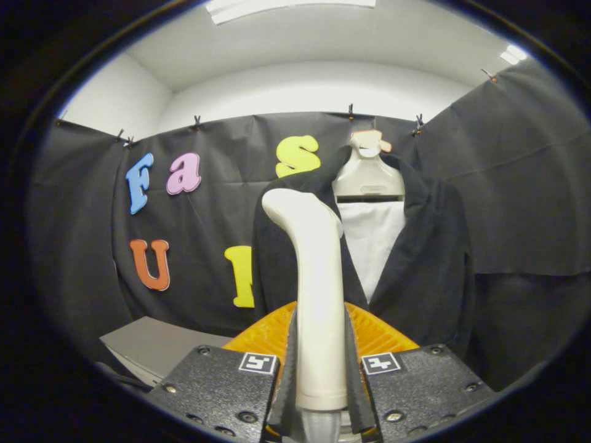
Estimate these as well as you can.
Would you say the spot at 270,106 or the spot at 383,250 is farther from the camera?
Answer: The spot at 270,106
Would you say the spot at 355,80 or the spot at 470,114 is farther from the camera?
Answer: The spot at 355,80
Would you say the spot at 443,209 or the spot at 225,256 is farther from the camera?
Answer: The spot at 225,256
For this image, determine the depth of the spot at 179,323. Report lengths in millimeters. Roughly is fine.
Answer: 750mm
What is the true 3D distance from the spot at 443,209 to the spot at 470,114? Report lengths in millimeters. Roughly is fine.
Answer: 574mm
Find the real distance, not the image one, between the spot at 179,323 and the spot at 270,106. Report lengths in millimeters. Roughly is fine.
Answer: 1362mm
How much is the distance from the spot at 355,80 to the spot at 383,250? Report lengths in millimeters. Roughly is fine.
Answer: 1245mm
